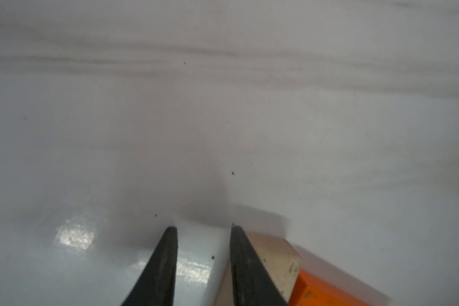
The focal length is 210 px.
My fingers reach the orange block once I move 55 millimetres right, 32 millimetres down and 7 millimetres back.
